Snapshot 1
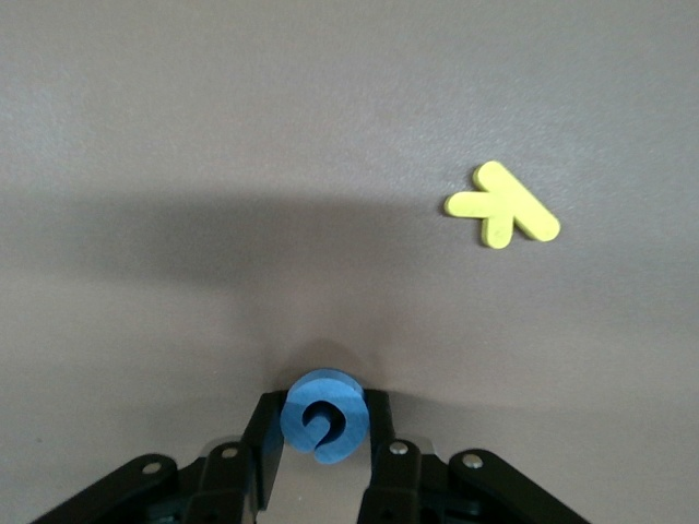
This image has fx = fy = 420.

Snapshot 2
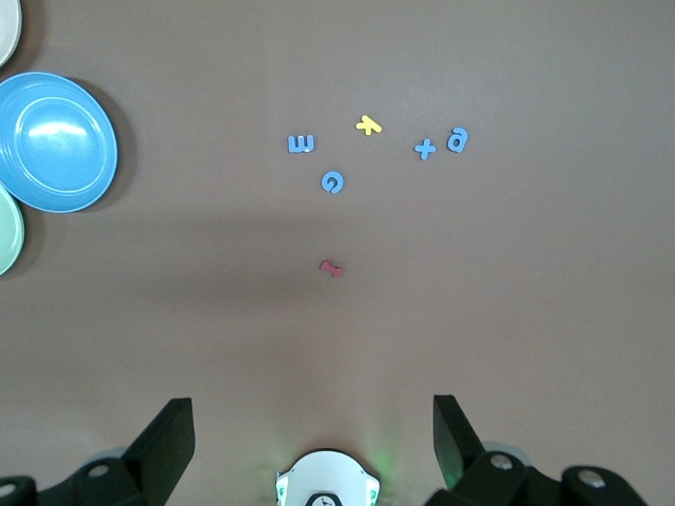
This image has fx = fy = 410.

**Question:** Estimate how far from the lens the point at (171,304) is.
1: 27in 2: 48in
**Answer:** 1

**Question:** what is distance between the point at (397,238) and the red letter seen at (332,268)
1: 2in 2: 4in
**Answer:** 2

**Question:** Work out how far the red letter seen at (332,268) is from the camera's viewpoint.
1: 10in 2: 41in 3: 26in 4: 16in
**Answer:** 3

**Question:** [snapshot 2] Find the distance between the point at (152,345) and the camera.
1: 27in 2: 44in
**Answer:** 1

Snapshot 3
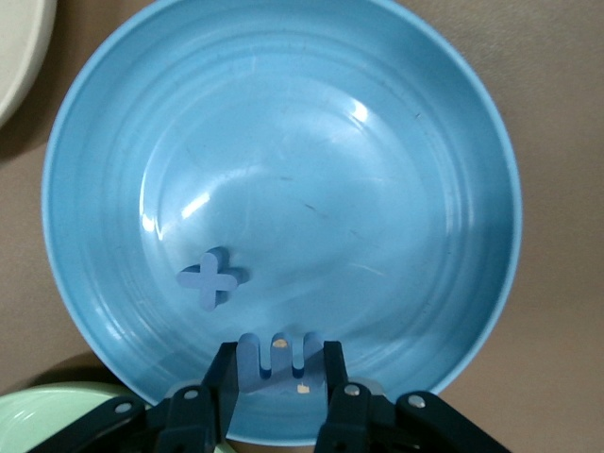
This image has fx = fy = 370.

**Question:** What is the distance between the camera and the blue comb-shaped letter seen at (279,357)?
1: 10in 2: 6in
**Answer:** 2

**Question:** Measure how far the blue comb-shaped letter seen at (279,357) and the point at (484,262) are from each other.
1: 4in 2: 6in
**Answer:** 1

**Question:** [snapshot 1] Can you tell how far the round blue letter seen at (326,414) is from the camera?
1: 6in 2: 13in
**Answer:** 1

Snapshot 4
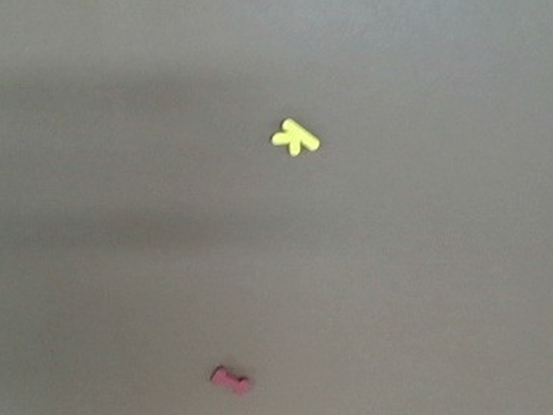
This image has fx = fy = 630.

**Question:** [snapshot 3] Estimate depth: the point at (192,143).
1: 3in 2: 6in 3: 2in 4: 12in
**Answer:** 2

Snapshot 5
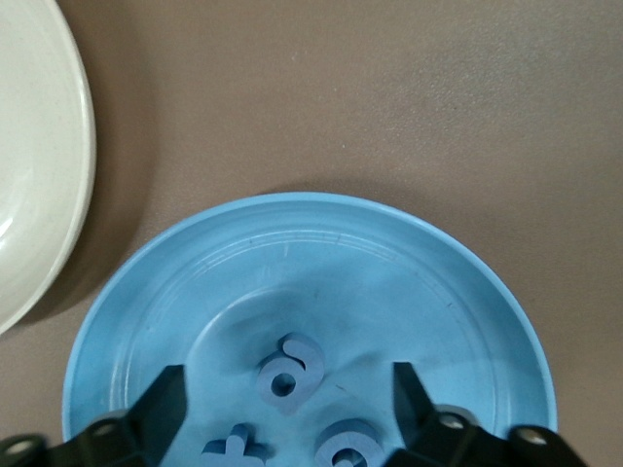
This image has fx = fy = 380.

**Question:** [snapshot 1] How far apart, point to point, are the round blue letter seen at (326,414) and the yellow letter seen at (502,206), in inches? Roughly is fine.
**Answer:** 4in

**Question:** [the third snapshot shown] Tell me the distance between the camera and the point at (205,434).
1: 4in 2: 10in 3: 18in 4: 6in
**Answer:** 1

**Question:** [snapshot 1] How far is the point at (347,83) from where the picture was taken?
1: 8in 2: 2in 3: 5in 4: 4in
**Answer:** 3

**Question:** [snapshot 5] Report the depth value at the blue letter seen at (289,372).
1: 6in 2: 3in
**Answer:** 1

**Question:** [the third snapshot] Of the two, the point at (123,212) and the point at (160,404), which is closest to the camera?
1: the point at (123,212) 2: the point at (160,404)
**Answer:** 2

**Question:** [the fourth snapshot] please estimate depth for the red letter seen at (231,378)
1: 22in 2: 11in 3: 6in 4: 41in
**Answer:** 1

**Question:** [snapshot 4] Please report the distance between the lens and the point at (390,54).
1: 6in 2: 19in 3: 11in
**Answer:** 2

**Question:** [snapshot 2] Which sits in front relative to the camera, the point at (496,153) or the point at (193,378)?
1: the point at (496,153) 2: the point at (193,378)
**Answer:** 1

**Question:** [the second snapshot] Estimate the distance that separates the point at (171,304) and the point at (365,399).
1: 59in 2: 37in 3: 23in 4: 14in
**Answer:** 4

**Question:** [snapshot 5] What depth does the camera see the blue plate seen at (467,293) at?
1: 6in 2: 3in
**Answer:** 1

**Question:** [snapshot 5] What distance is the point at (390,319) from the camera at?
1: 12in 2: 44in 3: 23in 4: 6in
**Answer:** 4

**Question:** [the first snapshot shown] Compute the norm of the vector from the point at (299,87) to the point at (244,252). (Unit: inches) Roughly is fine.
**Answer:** 2in

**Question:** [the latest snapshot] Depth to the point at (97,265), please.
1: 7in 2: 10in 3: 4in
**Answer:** 1

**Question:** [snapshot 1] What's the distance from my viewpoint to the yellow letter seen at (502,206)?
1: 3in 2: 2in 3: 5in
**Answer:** 3

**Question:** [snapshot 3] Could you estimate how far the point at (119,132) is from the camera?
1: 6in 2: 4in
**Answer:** 1

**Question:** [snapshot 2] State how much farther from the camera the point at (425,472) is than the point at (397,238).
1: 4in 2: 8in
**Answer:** 1

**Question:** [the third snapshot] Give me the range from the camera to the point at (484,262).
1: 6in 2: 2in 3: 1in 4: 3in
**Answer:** 1

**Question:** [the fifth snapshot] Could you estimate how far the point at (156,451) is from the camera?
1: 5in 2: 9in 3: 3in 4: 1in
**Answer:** 1

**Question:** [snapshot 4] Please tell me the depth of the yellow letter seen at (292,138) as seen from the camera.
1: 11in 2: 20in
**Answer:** 2

